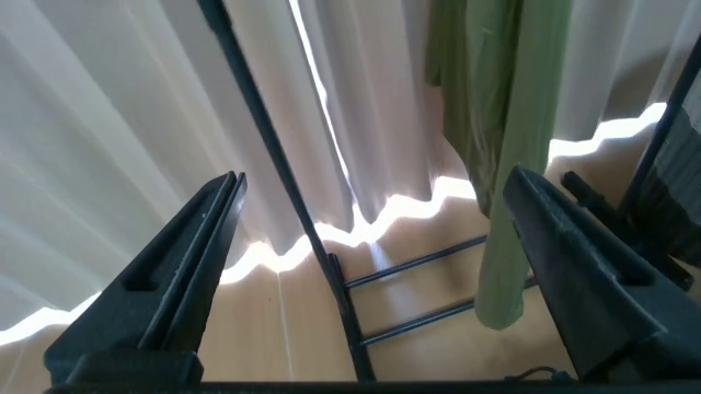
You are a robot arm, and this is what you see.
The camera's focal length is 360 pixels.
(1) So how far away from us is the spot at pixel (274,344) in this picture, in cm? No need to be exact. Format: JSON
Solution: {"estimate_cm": 89}
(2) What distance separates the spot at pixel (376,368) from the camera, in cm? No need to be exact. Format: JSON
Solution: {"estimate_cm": 82}
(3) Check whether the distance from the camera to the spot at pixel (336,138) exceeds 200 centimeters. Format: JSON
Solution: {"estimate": false}
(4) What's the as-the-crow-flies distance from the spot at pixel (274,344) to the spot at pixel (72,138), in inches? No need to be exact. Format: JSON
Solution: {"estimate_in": 25}
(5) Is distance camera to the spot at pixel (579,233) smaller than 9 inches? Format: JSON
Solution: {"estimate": true}
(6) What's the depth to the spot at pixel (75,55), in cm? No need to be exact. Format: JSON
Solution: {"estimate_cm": 59}
